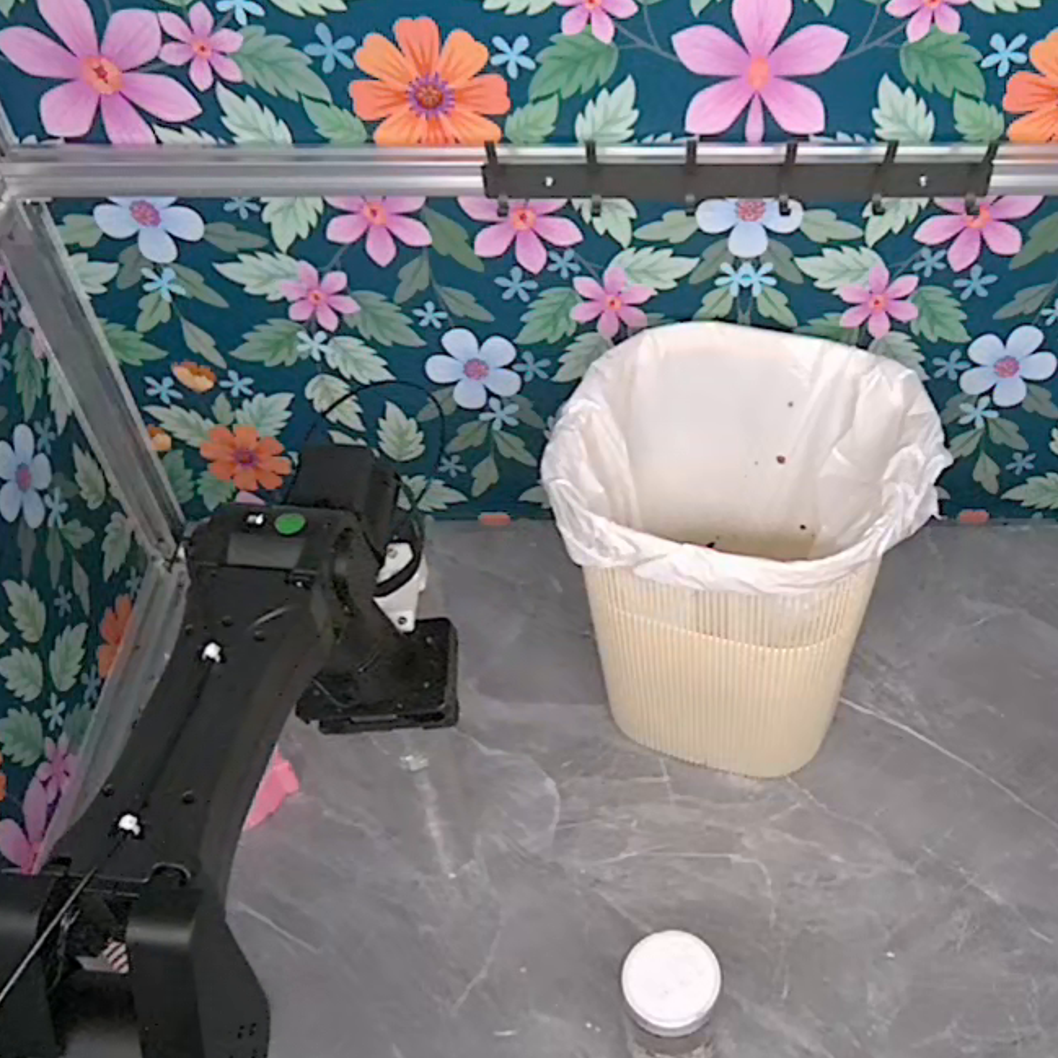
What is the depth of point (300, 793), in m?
1.018
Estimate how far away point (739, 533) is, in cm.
102.7
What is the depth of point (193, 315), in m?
1.070
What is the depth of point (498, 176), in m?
0.929
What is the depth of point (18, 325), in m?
1.015
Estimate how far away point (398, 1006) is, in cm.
92.1
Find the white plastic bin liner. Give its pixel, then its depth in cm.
(718, 454), 98.7 cm
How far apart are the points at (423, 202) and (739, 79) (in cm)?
27.7
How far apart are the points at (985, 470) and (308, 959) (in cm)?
79.0
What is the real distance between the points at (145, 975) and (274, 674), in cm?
15.8
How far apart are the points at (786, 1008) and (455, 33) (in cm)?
76.9
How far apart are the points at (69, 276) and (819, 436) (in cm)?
66.1
